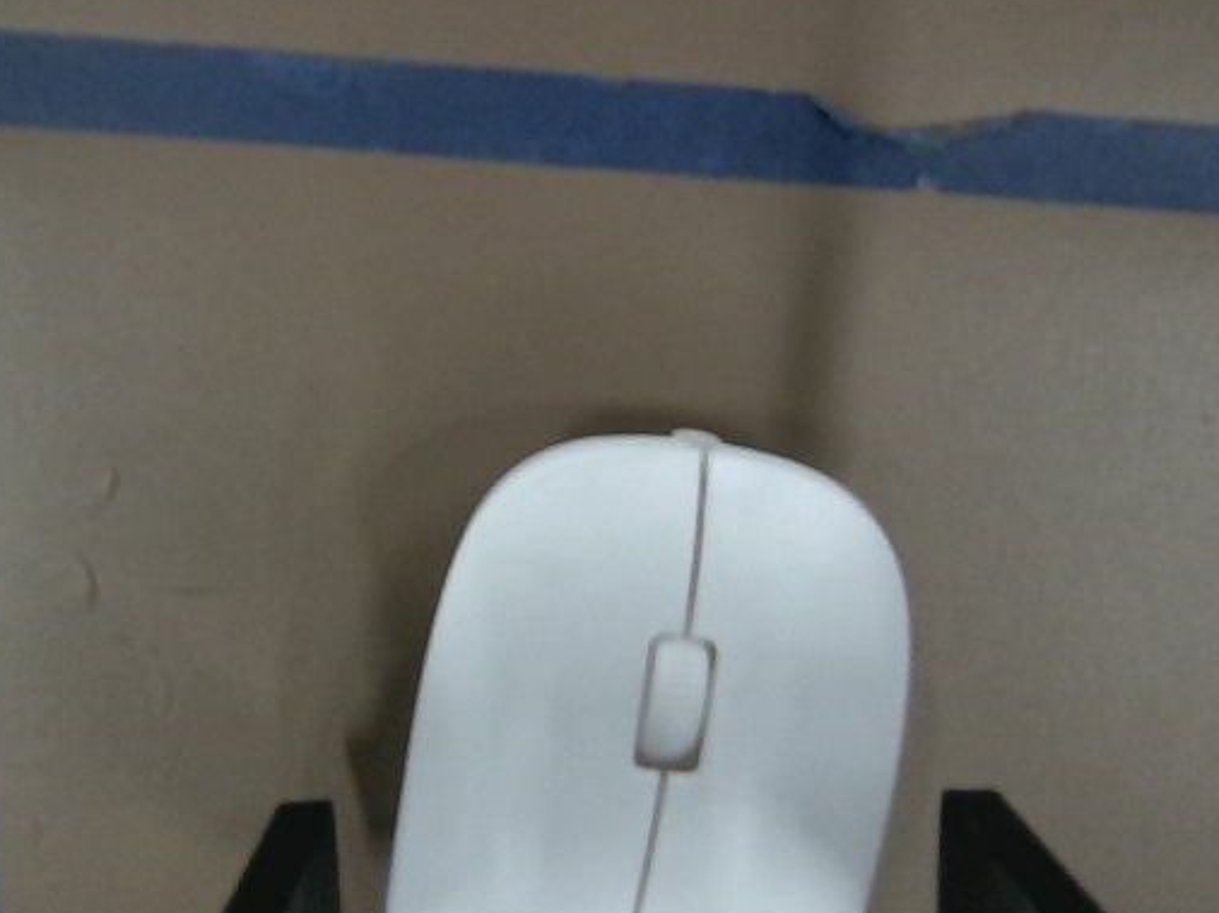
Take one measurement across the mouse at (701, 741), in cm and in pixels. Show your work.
True size ≈ 5.7 cm
Opposite edges: (418, 702), (897, 769)
Size in pixels = √((897 − 418)² + (769 − 702)²) = 484 px
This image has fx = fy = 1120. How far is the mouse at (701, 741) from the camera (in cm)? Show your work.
Distance from the camera = focal length × true size / size in pixels = 1120 × 5.7 / 484 = 13.2 cm
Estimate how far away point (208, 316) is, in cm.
12.9
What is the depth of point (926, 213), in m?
0.13
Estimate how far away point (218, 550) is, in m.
0.14
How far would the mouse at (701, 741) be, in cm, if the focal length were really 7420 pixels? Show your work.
Distance from the camera = focal length × true size / size in pixels = 7420 × 5.7 / 484 = 87.4 cm
